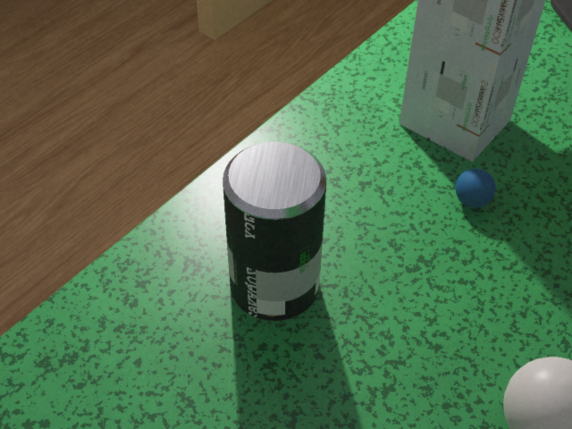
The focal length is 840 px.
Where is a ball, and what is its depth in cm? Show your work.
Location: (475, 188)
Edges: (455, 188), (495, 188)
Span in pixels = 495 - 455 = 40 px
True span ≈ 3.1 cm
Distance = focal length · true span / span in pixels = 840 · 3.1 / 40 = 65.1 cm
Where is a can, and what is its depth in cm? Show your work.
Location: (274, 229)
Edges: (226, 231), (323, 231)
Span in pixels = 323 - 226 = 97 px
True span ≈ 6.3 cm
Distance = focal length · true span / span in pixels = 840 · 6.3 / 97 = 54.6 cm
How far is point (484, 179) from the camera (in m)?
0.650
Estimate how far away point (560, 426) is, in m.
0.493
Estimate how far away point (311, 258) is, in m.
0.557
